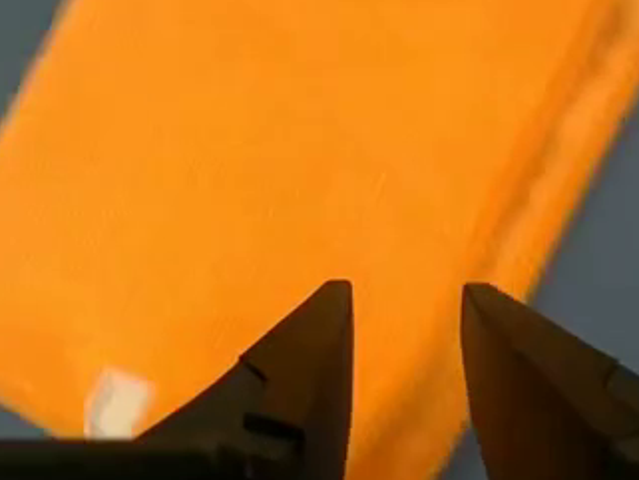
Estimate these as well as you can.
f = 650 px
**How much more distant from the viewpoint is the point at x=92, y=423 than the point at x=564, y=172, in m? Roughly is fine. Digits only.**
0.03

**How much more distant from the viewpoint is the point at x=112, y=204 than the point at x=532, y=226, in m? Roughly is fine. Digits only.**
0.04

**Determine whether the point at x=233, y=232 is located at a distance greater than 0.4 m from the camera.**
No.

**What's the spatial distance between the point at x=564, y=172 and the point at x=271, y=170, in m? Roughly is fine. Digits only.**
0.08

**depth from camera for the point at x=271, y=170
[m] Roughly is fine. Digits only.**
0.18

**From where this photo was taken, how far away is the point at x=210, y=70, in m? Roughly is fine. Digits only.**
0.19

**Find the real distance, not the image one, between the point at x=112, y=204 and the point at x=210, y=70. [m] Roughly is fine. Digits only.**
0.05

